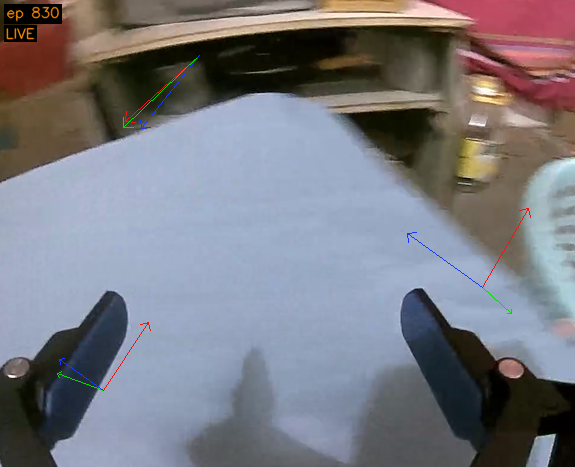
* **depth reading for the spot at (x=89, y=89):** 58.5 centimeters
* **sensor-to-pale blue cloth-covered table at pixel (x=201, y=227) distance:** 27.4 centimeters
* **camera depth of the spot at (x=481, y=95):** 89.0 centimeters
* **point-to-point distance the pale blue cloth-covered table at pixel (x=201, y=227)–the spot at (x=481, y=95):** 95.5 centimeters
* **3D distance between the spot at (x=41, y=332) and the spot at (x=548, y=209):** 36.9 centimeters
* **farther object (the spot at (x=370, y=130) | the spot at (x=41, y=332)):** the spot at (x=370, y=130)
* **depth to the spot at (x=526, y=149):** 120.9 centimeters
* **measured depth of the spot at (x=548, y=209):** 22.1 centimeters
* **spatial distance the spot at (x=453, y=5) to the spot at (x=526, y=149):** 67.0 centimeters
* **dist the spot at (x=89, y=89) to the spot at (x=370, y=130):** 73.1 centimeters
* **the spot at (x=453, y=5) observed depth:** 85.8 centimeters
